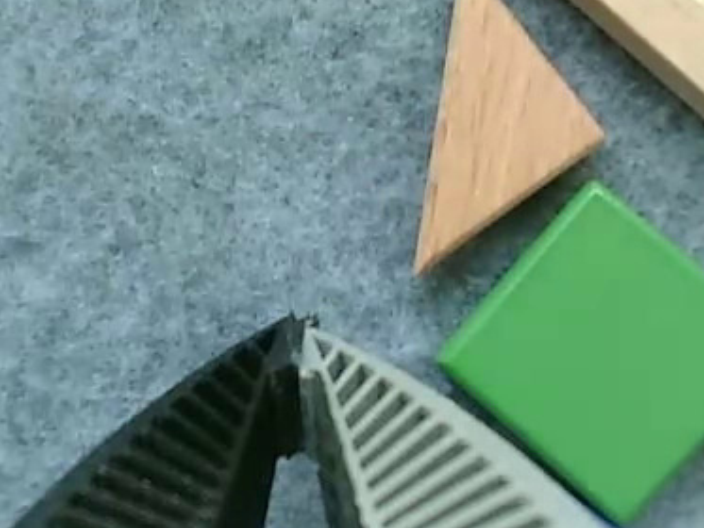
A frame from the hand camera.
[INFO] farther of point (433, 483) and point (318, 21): point (318, 21)
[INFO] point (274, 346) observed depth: 123 mm
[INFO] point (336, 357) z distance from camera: 117 mm
